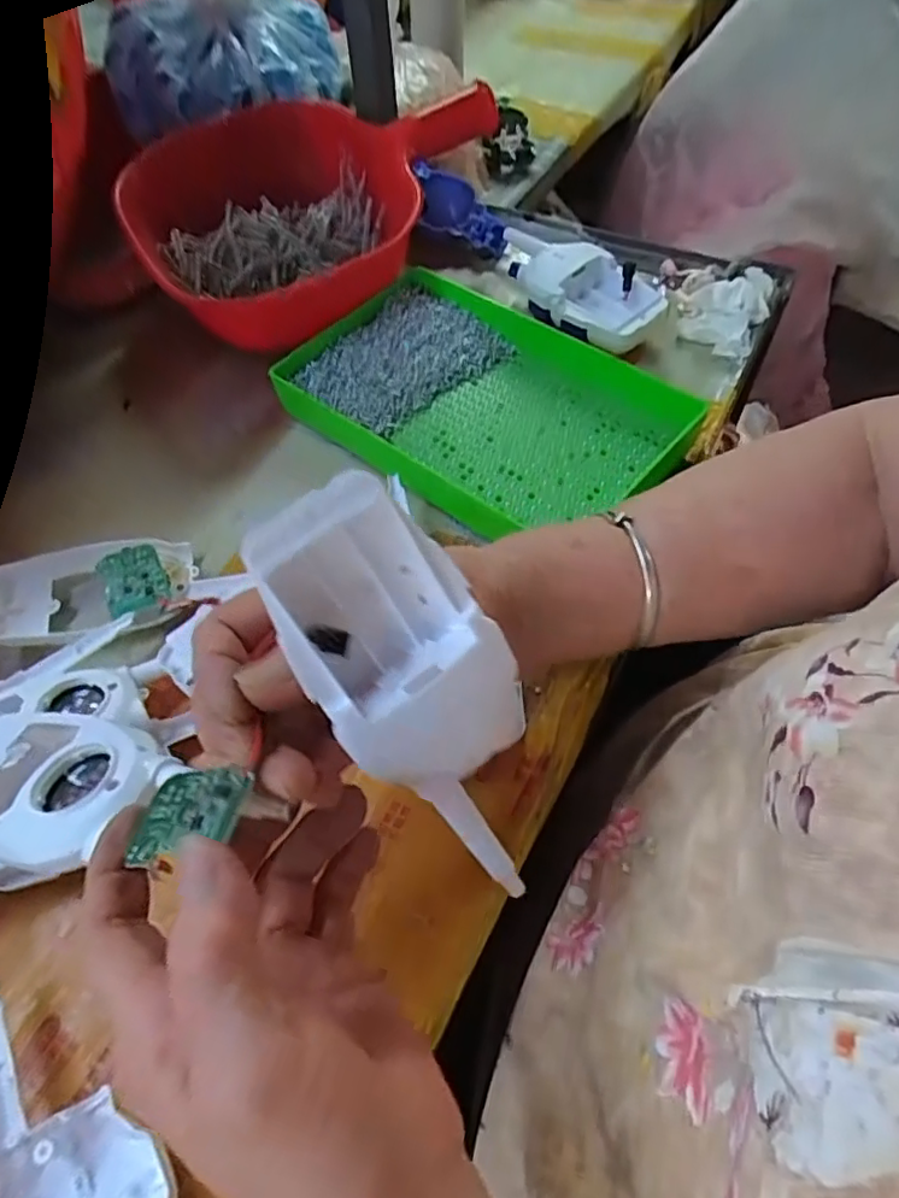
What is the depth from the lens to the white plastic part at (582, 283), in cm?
49.8
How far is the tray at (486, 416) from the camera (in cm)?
43.9
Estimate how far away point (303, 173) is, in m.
0.462
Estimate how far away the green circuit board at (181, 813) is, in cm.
21.7
